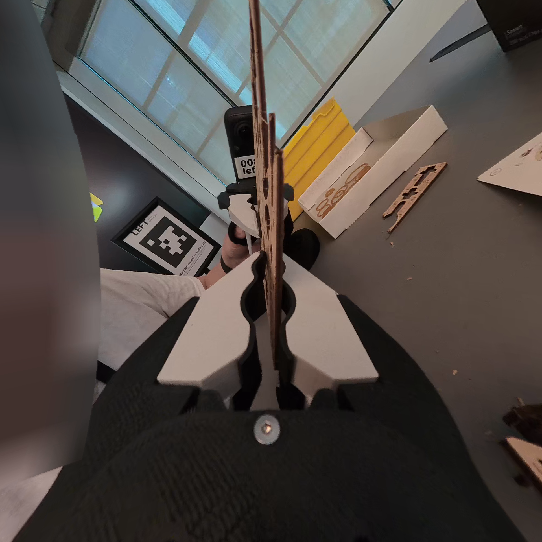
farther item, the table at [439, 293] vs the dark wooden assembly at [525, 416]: The table
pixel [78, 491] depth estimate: 4.5 cm
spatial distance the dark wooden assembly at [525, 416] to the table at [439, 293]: 8.3 cm
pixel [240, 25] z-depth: 216.3 cm
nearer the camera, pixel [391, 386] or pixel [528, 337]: Pixel [391, 386]
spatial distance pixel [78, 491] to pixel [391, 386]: 7.4 cm
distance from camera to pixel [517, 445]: 6.6 cm
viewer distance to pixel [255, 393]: 23.3 cm
